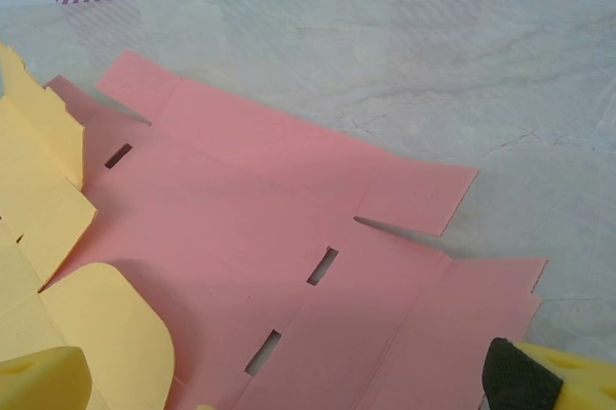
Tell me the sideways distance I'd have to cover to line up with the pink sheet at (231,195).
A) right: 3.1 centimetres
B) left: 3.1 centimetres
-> B
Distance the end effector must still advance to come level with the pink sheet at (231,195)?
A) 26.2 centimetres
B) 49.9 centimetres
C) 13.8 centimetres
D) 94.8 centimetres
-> C
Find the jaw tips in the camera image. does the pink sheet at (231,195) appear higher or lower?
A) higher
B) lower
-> A
